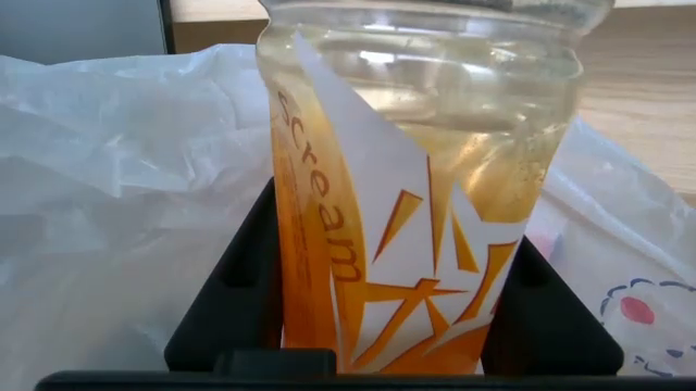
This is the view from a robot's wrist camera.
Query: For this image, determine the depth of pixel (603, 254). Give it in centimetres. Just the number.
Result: 14.3
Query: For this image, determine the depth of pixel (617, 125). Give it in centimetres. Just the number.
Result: 32.0
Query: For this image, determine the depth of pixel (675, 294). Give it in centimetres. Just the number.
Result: 12.7
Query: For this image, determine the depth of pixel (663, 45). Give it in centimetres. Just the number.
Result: 28.4
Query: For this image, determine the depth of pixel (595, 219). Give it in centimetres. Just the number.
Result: 14.4
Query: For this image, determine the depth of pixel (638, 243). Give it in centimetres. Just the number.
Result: 13.7
